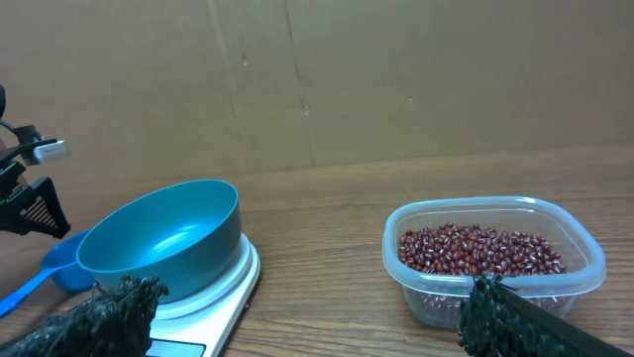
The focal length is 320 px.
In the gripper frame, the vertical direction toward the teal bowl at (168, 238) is down.
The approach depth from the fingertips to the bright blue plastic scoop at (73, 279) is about 0.241 metres.
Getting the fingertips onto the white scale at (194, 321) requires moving 0.117 metres to the left, 0.184 metres down and 0.150 metres forward.
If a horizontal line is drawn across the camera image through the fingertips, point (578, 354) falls below it.
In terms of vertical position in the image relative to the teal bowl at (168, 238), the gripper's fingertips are further down.
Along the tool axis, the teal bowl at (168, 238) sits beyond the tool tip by 0.267 metres.
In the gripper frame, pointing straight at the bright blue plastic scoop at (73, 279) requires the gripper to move down.
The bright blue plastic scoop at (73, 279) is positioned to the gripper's left.
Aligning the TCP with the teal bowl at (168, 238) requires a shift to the left.
